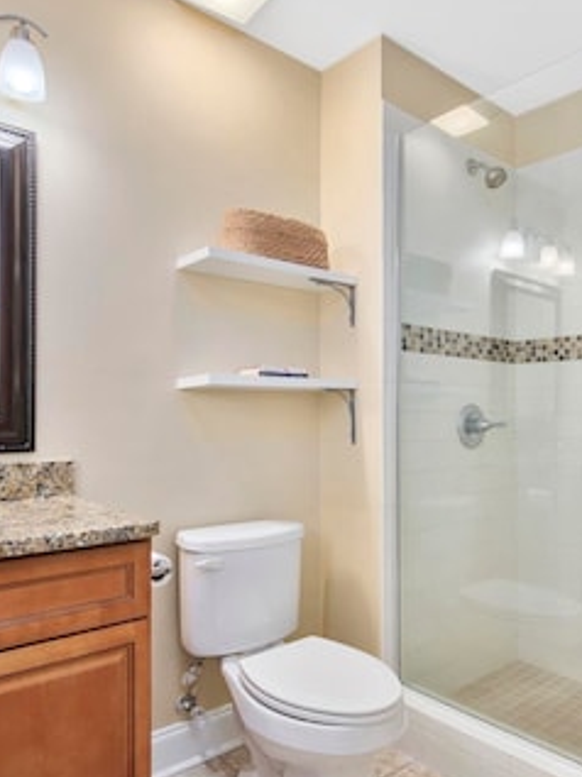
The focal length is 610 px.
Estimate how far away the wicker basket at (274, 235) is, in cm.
196.0
